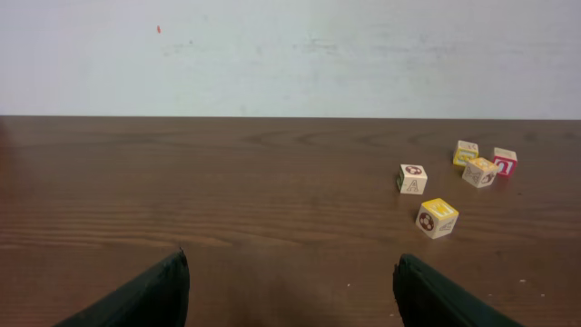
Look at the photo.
Please report the distance between the lens and point (x=510, y=163). Measure in centimeters. No need to be exact. Leave out the unit.
Answer: 43
Tell me which of point (x=391, y=267) and the white block seen at (x=413, y=178) is more distant from the lens.
Answer: white block seen at (x=413, y=178)
need distance the white block seen at (x=413, y=178) to point (x=391, y=267)
Measure in centimeters. No need to be exact. Leave out the unit.
Answer: 14
What's nearer the camera in this picture, point (x=204, y=99) or point (x=123, y=231)?
Answer: point (x=123, y=231)
Guess how far point (x=296, y=163) is from the lens. Measure in centimeters. No need to be exact. Leave out the unit.
Answer: 47
